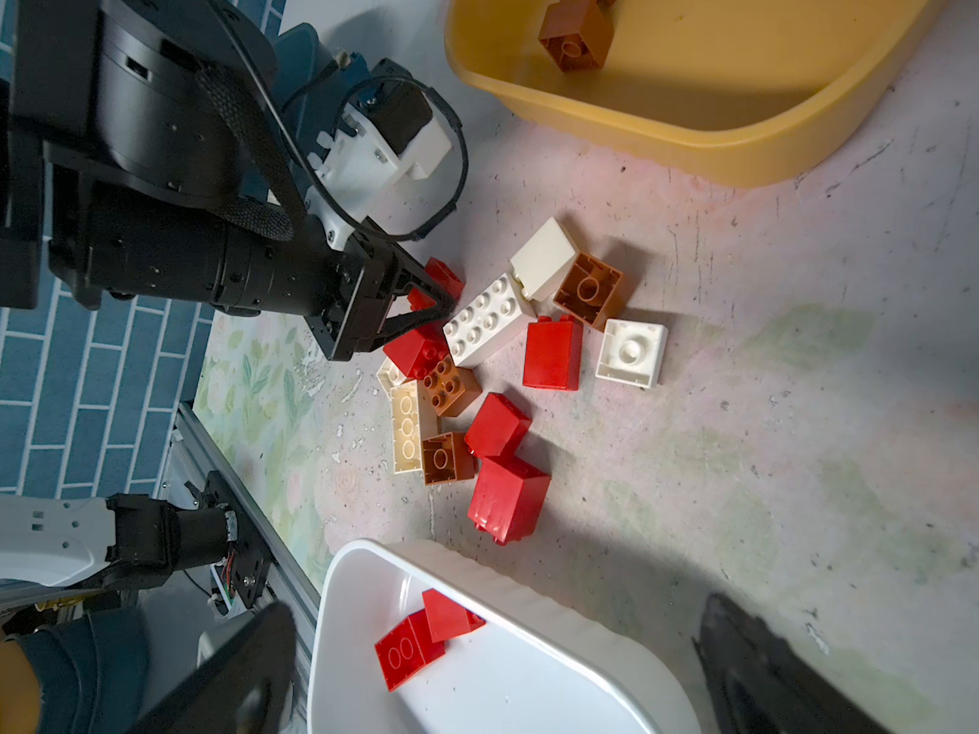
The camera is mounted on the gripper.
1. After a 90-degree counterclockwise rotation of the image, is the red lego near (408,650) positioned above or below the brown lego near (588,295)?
Below.
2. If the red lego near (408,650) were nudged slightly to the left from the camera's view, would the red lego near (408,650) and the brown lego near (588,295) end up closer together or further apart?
Further apart.
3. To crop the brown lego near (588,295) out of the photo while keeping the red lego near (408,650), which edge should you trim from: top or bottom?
Top.
